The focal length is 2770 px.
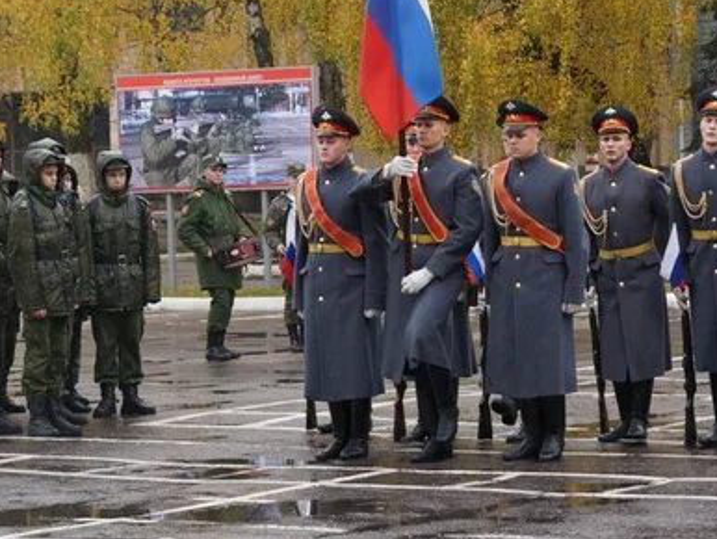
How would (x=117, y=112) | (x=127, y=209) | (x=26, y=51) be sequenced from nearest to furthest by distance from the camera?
(x=127, y=209)
(x=117, y=112)
(x=26, y=51)

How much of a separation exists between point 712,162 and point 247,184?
69.6 feet

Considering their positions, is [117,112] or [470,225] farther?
[117,112]

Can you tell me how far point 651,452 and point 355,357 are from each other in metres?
1.76

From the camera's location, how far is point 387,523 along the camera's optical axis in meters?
12.9

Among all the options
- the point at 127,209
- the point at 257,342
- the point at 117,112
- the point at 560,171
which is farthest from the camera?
the point at 117,112

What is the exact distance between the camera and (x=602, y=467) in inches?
588

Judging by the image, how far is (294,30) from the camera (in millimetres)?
47237

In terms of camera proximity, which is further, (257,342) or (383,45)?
(257,342)

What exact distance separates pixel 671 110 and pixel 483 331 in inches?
1069

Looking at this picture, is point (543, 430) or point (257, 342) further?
point (257, 342)

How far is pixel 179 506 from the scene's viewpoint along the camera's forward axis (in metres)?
13.9

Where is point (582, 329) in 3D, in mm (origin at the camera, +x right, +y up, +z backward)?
(2320, -626, -28697)

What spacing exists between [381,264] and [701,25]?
3111 centimetres

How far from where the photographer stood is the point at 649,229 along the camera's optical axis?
16.3 m

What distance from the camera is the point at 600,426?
55.3 feet

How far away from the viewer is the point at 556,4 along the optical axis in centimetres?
3856

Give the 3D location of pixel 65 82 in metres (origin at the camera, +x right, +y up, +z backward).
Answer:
(-5.41, 3.45, -51.30)

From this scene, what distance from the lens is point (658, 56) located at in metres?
41.7

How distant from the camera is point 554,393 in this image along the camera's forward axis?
15290mm

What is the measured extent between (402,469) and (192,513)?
77.4 inches

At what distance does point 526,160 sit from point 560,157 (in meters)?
29.6

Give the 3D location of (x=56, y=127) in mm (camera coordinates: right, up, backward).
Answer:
(-5923, 2789, -54434)
